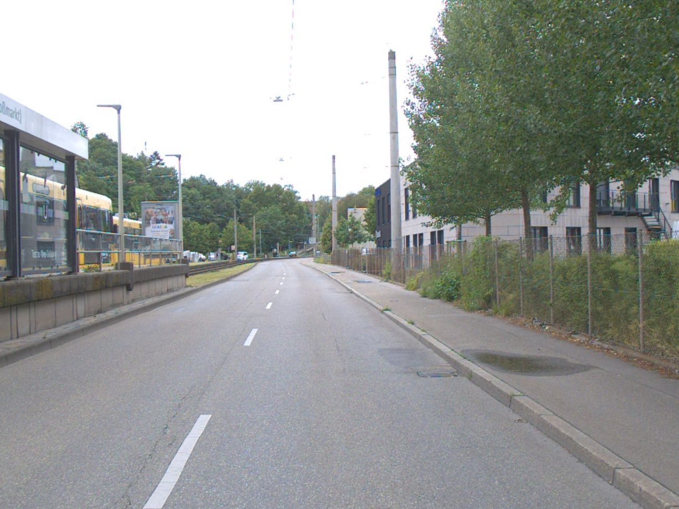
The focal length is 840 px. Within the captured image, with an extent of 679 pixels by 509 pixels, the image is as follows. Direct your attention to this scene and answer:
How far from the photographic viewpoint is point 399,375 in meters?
10.8

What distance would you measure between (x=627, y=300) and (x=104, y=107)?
1468cm

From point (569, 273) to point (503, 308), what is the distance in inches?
166

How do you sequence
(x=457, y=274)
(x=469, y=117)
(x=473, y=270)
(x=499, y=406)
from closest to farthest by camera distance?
(x=499, y=406) → (x=469, y=117) → (x=473, y=270) → (x=457, y=274)

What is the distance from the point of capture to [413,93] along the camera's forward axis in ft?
94.6

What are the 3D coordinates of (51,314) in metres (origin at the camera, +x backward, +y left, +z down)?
(-15.09, 5.19, 1.04)

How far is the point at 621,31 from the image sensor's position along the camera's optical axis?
417 inches

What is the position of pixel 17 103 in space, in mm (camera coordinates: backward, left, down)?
(-13287, 5121, -2290)

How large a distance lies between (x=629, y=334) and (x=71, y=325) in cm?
1008

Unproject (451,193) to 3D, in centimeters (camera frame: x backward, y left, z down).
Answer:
(-2346, -312, -163)

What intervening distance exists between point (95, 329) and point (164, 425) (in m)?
9.18

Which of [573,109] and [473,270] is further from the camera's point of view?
[473,270]

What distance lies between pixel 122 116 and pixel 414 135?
9.70 meters

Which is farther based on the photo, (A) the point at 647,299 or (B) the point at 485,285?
(B) the point at 485,285

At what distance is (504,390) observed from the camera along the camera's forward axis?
9036 mm

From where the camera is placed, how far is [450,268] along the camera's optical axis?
24220 millimetres

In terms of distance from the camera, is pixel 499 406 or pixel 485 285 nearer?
pixel 499 406

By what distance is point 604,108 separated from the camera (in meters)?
13.6

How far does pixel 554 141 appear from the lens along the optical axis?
1372 centimetres

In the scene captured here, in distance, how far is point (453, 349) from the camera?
41.3ft

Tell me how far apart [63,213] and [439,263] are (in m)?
14.0

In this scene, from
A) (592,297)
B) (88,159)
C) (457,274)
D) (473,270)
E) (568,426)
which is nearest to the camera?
(568,426)

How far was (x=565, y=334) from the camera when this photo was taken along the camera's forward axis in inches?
549
